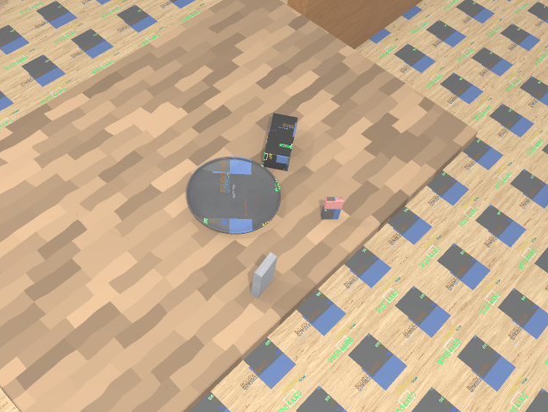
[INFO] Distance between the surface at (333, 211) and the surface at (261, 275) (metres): 0.198 m
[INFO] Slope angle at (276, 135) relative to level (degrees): 0 degrees
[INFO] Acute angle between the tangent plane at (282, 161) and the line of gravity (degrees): 1 degree
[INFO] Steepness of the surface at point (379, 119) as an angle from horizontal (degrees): 0 degrees
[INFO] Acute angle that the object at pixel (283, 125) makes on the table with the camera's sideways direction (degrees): 81 degrees
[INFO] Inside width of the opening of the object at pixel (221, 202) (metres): 0.153 m
